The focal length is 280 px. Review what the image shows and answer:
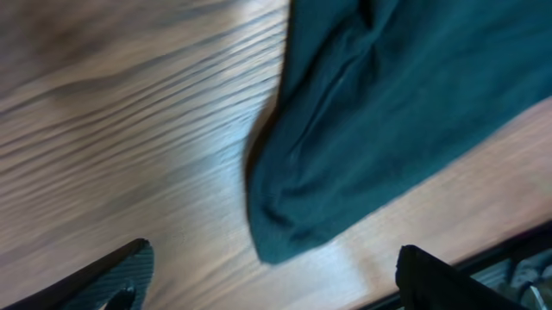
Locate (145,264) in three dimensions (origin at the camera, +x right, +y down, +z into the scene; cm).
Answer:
(-4.3, 3.6, 9.1)

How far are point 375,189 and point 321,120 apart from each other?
8.5 centimetres

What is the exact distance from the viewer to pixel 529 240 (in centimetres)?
33.5

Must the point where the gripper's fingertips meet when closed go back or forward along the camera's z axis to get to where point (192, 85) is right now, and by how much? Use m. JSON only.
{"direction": "forward", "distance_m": 0.046}

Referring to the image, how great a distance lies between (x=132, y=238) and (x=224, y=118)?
109 mm

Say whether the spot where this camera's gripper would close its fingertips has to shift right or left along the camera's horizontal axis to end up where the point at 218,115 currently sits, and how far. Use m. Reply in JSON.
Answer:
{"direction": "left", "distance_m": 0.031}

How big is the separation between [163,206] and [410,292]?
14.8cm

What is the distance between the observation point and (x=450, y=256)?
1.070ft

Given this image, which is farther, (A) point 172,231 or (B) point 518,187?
(B) point 518,187

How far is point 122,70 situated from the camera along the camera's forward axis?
12.9 cm

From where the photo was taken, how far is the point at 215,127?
158 mm

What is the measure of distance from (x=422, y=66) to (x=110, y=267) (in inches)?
7.10

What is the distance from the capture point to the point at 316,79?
15.4cm

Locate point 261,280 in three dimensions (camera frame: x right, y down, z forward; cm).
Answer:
(-1.4, 11.5, 25.7)

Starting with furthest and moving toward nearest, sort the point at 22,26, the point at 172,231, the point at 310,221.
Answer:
the point at 310,221 → the point at 172,231 → the point at 22,26

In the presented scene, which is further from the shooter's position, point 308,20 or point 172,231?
point 172,231

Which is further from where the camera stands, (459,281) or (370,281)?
(370,281)

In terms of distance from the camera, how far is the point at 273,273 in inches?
10.05

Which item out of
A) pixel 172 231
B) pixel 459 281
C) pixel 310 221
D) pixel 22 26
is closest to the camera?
pixel 459 281

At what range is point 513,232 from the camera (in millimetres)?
332

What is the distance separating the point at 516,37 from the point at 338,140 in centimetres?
12.5

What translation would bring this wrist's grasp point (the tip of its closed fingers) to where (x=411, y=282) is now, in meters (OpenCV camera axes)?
(0.042, 0.005, -0.010)

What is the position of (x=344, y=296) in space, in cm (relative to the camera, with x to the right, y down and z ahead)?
(7.7, 16.1, 31.8)

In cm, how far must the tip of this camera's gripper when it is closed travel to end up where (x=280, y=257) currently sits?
15.5

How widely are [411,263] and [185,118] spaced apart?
0.12 metres

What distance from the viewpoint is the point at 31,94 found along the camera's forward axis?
12.5 centimetres

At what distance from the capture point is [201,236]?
20.4 centimetres
